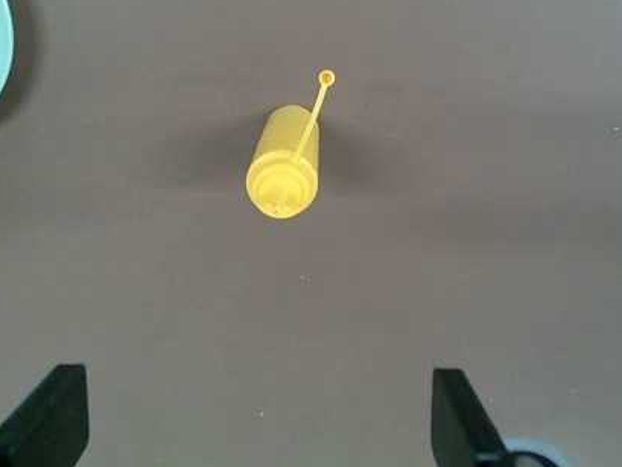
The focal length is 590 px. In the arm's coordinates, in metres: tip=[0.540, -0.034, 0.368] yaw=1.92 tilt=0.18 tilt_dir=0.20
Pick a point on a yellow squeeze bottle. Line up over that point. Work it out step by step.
Yellow squeeze bottle: at (285, 171)
Going straight down, the gripper lands at: (292, 163)
Gap right in the image ≈ -0.005 m
Gap up in the image ≈ -0.005 m
Image right, in the arm's axes = (cos(yaw), sin(yaw)) = (cos(1.92), sin(1.92)) = (-0.342, 0.940)
Image up, in the arm's axes = (-sin(yaw), cos(yaw)) = (-0.940, -0.342)
Move = gap right × image right + gap up × image up = -0.005 × (-0.342, 0.940) + (-0.005) × (-0.940, -0.342) = (0.006, -0.003) m
New position = tip + move = (0.540, -0.034) + (0.006, -0.003) = (0.546, -0.037) m
Length of the move = √(0.006² + (-0.003)²) = 0.007 m
Lined up to begin with (within 0.02 m)? 0.007 < 0.02, so yes
